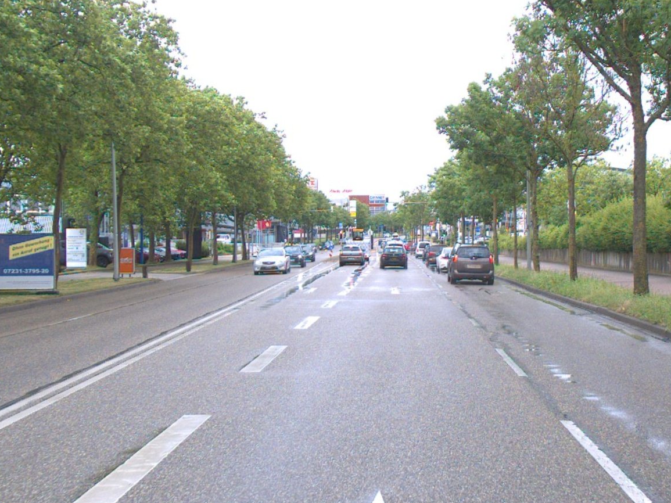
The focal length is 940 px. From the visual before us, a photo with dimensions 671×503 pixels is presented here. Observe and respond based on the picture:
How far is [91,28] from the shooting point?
92.7 feet

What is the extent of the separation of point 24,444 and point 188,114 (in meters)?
37.8

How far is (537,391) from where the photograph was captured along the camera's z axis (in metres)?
10.0

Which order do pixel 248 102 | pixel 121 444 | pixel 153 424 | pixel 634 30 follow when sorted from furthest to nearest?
pixel 248 102, pixel 634 30, pixel 153 424, pixel 121 444

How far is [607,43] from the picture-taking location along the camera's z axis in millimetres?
21327

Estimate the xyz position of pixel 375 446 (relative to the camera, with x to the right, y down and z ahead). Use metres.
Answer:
(0.31, 1.43, 7.23)

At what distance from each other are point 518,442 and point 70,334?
40.4 ft

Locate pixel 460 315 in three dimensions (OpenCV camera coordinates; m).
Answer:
(2.74, 1.34, 20.43)

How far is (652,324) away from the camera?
1747 cm

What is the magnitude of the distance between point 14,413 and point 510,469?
4788 millimetres

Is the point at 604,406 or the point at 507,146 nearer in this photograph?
the point at 604,406

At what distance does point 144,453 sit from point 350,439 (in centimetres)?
160

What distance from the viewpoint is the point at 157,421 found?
8405mm

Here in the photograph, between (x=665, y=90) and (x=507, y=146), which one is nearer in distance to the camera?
(x=665, y=90)

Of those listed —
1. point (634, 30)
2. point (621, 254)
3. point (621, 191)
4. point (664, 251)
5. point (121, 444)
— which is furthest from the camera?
point (621, 191)

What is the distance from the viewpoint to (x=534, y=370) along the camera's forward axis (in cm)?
1169

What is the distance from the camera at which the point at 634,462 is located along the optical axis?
6.79 m

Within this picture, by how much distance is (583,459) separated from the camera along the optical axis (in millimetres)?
6779

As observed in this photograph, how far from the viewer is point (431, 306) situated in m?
24.1

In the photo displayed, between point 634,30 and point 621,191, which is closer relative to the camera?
point 634,30

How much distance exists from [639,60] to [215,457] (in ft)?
57.2

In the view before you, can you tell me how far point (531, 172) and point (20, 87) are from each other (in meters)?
23.8

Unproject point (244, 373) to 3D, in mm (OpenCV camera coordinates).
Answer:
(-1104, 1418, 11604)
